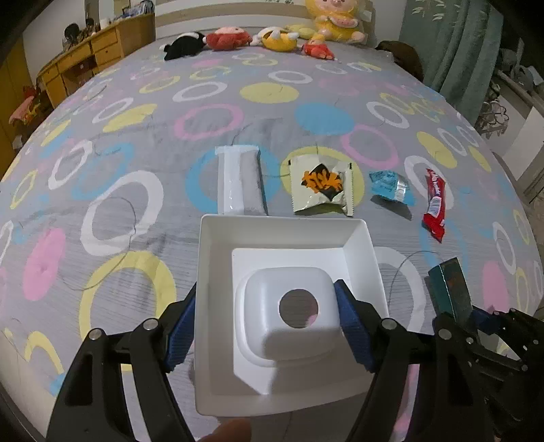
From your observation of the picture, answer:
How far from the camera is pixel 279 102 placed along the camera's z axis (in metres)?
0.307

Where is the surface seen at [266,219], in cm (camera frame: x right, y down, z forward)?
(-0.2, -0.5, 11.8)

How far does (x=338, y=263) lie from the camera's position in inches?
5.35

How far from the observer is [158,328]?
6.6 centimetres

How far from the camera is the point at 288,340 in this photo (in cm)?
8.6

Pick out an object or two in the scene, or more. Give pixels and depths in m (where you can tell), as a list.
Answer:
- bed (136,136): 0.245 m
- white box tray (286,231): 0.127 m
- white pouch (240,180): 0.188 m
- red wrapper (435,204): 0.194 m
- blue wrapper (389,185): 0.193 m
- wooden dresser (85,58)

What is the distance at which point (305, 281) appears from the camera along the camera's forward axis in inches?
4.04

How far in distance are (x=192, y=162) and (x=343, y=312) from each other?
0.212m

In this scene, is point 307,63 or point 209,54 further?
point 209,54

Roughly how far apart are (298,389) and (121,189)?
10.01 inches

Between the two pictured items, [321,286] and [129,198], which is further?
[129,198]

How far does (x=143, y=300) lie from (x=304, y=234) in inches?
5.23

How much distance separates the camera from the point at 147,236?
0.545 ft

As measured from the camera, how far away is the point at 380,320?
7.3 cm

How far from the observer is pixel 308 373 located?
99 millimetres

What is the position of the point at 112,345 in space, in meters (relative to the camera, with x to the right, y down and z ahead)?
(-0.064, 0.047, 0.056)

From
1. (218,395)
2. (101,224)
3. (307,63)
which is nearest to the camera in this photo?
(218,395)

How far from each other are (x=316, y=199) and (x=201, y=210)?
105 mm
